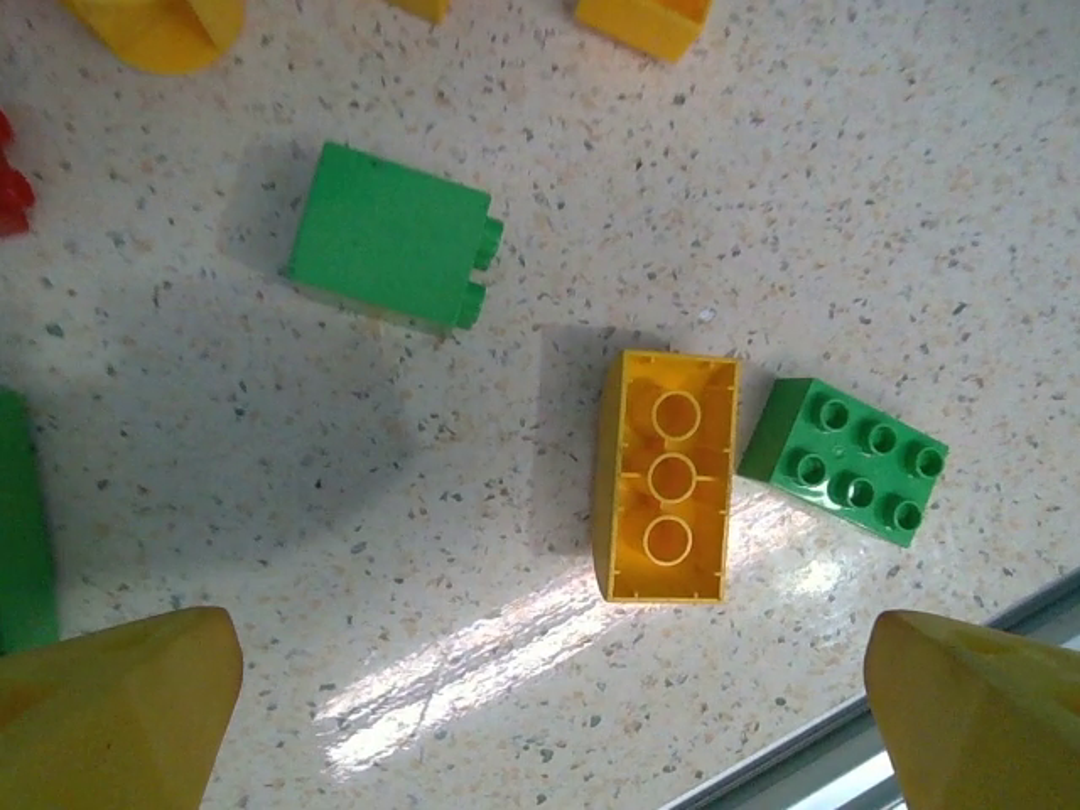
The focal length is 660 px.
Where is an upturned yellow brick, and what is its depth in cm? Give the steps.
Position in the image: (669, 480)
Edges: (654, 602), (672, 352)
Apparent size = √((672 - 654)² + (602 - 352)²) = 251 px
Actual size ≈ 6.4 cm
Distance = focal length × actual size / apparent size = 660 × 6.4 / 251 = 16.8 cm
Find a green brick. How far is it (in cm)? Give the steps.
Position in the image: (846, 459)
Edges: (760, 418), (930, 495)
Apparent size = √((930 - 760)² + (495 - 418)²) = 187 px
Actual size ≈ 5.2 cm
Distance = focal length × actual size / apparent size = 660 × 5.2 / 187 = 18.4 cm
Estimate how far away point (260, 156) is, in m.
0.17
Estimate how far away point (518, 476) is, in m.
0.18
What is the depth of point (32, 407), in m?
0.16
